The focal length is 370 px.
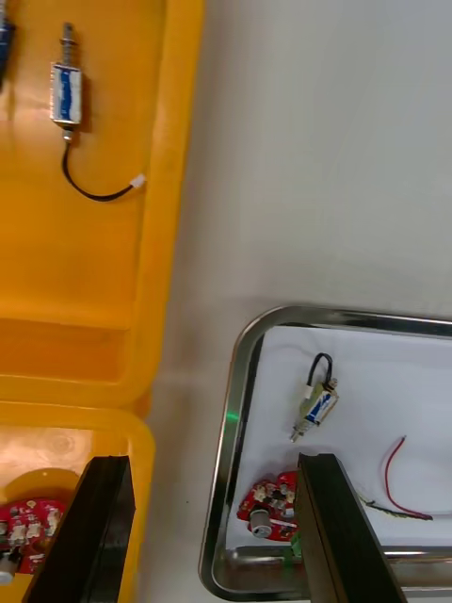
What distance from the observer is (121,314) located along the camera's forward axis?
0.257 metres

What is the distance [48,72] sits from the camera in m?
0.212

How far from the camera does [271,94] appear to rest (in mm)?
233

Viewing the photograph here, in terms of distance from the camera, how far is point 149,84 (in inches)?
8.67

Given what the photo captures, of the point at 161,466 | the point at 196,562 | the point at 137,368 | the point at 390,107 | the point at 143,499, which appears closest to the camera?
the point at 137,368

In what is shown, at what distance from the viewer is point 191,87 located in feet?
0.543

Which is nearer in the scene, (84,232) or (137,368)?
(137,368)

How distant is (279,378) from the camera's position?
0.927 feet

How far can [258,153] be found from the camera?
0.792 feet

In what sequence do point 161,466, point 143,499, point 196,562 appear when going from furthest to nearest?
1. point 196,562
2. point 161,466
3. point 143,499

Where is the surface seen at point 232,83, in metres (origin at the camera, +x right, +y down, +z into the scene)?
(0.009, -0.130, 0.229)

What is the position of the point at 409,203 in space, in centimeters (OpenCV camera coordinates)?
(13.7, -6.4, 26.3)

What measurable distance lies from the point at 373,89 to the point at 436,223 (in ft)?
0.345

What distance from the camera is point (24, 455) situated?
274 millimetres

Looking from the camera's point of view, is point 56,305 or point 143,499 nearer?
point 143,499

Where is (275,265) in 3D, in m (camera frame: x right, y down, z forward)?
(0.041, -0.019, 0.262)

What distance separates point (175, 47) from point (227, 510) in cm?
32.1

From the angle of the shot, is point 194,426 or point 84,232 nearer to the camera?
point 84,232

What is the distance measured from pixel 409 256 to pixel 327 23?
16.6cm

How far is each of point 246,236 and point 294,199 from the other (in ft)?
0.134

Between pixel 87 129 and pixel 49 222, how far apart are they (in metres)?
0.062

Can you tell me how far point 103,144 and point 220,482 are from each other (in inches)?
9.70

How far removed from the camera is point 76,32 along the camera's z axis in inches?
8.21
